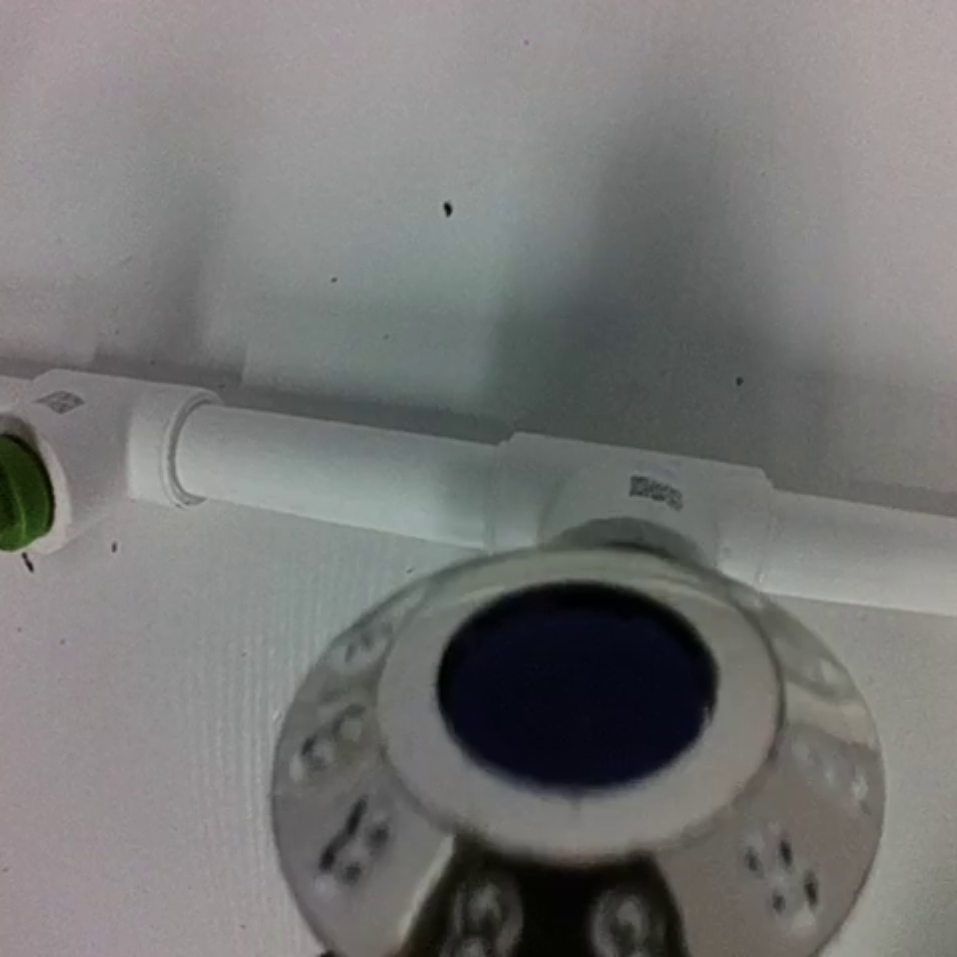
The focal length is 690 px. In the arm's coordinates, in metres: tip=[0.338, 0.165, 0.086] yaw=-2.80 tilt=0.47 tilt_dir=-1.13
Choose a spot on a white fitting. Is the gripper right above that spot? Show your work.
White fitting: at (102, 429)
Where the gripper would land: (594, 671)
Error right in the picture ≈ -0.121 m
Error up in the picture ≈ 0.065 m
Picture right, in the arm's axes = (cos(yaw), sin(yaw)) = (cos(-2.80), sin(-2.80)) = (-0.942, -0.335)
Picture up, in the arm's axes = (-sin(yaw), cos(yaw)) = (0.335, -0.942)
Move = error right · picture right + error up · picture up = -0.121 · (-0.942, -0.335) + 0.065 · (0.335, -0.942) = (0.136, -0.021) m
Goal = tip + move = (0.338, 0.165) + (0.136, -0.021) = (0.474, 0.144) m
Distance to move = √(0.136² + (-0.021)²) = 0.138 m
Lined up (within 0.02 m)? 0.138 ≥ 0.02, so no
